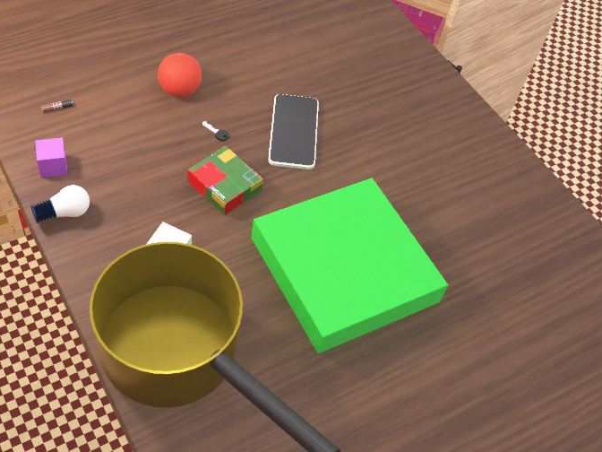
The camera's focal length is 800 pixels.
range to the surface at (348, 223) - 104.6 cm
range the battery at (56, 106) to the cube at (51, 157) - 12.5 cm
nearer of the surface at (399, 115) and the cube at (51, 157) - the cube at (51, 157)
camera range to the battery at (56, 106) - 115.3 cm
